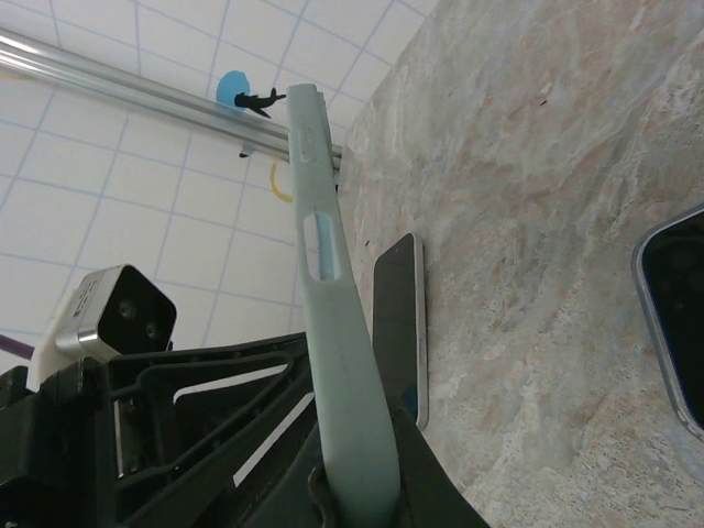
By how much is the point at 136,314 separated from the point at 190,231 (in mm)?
380

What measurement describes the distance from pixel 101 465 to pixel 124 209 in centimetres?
47.4

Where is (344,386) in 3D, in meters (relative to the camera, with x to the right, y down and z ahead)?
(-0.002, 0.020, 0.070)

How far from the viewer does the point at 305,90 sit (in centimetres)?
14.3

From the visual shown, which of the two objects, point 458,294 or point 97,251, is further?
point 97,251

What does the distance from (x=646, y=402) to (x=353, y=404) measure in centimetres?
14.2

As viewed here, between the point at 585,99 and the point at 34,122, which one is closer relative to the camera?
the point at 585,99

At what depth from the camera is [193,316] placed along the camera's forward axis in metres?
0.525

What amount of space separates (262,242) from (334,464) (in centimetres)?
54.9

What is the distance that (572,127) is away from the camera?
0.725ft

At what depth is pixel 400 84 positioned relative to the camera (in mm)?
465

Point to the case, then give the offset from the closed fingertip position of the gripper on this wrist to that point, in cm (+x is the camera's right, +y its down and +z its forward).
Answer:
[331, 331], offset (-0.6, -2.3, -1.8)

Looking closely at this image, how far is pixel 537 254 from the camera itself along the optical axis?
223mm

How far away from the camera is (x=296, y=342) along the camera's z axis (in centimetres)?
15.7

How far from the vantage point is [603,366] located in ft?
0.575

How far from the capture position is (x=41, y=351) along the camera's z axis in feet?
0.580

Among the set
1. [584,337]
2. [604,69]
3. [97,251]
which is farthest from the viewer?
[97,251]

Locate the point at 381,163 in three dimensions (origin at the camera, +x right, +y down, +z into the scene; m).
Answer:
(0.027, -0.109, 0.462)
